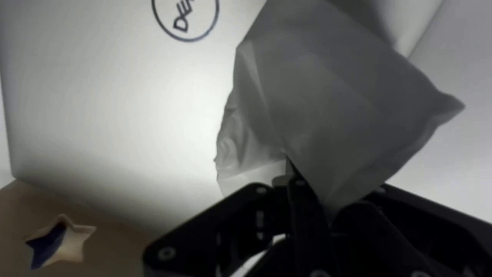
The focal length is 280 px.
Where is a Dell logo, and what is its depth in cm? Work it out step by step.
Pixel: (186, 17)
Edge pixels: (157, 20), (216, 20)
Span in the image = 216 - 157 = 59 px
True span ≈ 3.4 cm
Depth = focal length * true span / span in the image = 280 * 3.4 / 59 = 16.1 cm
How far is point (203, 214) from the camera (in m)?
0.104
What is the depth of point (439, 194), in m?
0.189
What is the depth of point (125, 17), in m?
0.162
